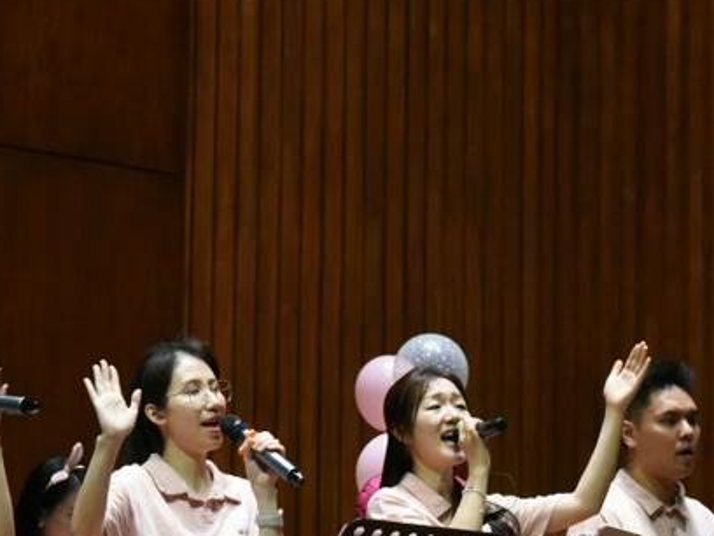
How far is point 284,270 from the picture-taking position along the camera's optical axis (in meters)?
12.5

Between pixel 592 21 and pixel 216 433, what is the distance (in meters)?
6.41

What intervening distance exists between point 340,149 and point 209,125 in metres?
0.84

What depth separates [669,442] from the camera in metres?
9.56

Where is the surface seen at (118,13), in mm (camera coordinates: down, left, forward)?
(-811, 761, 11791)

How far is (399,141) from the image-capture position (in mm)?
13269

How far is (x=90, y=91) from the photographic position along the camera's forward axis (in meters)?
11.6

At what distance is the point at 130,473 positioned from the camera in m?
8.14

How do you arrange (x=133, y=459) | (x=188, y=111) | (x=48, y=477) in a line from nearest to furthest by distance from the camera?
1. (x=133, y=459)
2. (x=48, y=477)
3. (x=188, y=111)

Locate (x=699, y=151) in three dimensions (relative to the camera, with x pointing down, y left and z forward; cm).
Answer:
(-44, -130, 1398)

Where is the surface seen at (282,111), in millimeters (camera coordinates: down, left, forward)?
(-536, 254, 12641)

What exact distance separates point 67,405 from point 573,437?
3302 millimetres

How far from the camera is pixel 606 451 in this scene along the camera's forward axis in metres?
8.73

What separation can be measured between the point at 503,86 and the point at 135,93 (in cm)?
248

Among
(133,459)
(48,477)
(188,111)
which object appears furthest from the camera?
(188,111)

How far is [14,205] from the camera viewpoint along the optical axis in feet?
36.5

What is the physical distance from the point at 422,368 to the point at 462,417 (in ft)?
1.18

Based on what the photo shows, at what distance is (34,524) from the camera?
32.5ft

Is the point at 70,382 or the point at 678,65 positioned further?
the point at 678,65

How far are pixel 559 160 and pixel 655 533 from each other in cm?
506

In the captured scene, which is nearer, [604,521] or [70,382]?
[604,521]

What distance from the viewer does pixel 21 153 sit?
1119cm

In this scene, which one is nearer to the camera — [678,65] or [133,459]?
[133,459]
